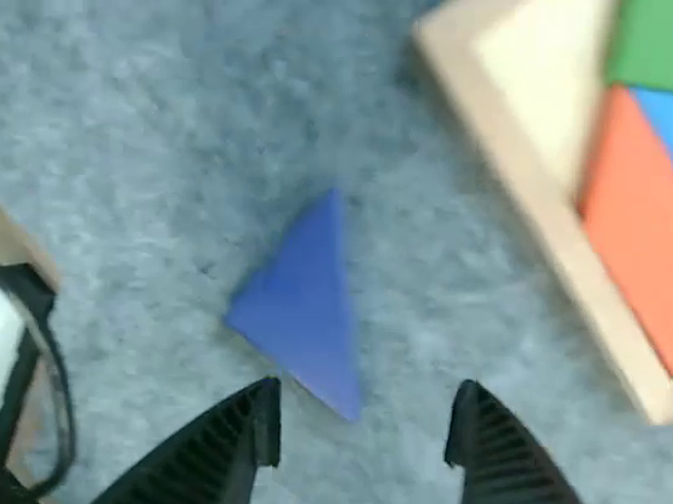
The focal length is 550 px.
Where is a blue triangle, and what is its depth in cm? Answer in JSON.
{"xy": [305, 303], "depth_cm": 14.8}
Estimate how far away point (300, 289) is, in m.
0.147
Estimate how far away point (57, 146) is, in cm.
14.5
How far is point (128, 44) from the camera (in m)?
0.142
